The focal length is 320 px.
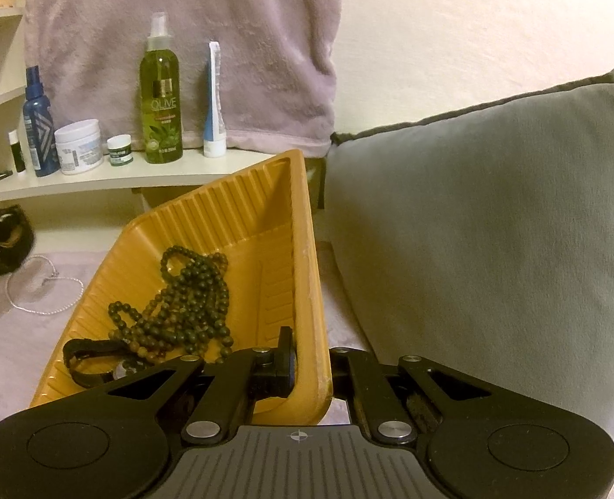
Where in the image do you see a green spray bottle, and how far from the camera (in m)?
[162, 98], 0.306 m

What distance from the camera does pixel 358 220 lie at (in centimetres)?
28.9

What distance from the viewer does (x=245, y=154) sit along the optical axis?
373 mm

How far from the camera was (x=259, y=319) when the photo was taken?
0.712 feet

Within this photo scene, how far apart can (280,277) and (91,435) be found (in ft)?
0.656

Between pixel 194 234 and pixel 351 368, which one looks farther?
pixel 194 234

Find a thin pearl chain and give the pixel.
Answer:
(37, 300)

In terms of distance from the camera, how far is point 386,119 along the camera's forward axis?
1.417 ft

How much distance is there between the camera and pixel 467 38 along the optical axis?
1.186 feet

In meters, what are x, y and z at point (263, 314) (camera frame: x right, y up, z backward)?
(-0.029, -0.044, -0.219)

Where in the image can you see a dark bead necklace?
(186, 304)

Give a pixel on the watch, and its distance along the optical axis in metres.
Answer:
[23, 236], 0.199 metres

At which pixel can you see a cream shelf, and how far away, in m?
(124,177), 0.315 m

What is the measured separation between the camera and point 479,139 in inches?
7.61

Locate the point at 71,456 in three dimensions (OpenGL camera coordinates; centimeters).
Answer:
(-4.2, -3.7, -3.8)

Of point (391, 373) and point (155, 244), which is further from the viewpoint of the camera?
point (155, 244)

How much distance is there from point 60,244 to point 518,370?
0.516 meters

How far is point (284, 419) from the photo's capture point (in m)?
0.086

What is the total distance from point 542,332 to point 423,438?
14.4cm

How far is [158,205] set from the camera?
0.353m

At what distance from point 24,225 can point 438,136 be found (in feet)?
1.159

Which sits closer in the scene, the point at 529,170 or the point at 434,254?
the point at 529,170

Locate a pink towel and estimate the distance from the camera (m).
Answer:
(186, 33), 0.297 m
